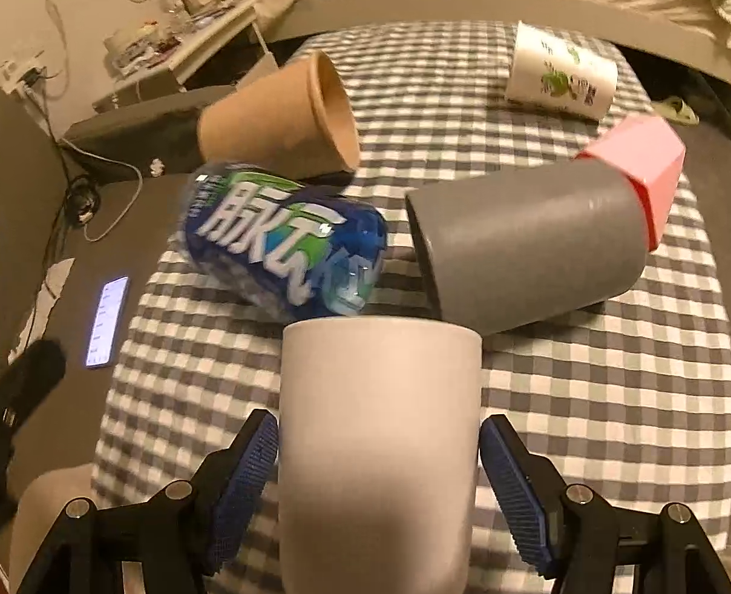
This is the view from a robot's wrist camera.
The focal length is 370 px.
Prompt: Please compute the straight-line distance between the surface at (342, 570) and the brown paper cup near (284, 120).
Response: 8.4 in

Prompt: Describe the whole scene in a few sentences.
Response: A black two-fingered gripper is around a plain pale cup above a table with a checked cloth. Several other items lie on their sides on the cloth, including a brown cup, a grey cup, a blue bottle or can with a printed label, a pink item and a white cup with a green print. Beside the table are a lit phone, some cables and a cluttered white surface.

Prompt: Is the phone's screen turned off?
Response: No, it is lit.

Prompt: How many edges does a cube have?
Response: Twelve

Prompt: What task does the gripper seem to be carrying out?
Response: It seems to be picking up or placing a cup on a cloth-covered table.

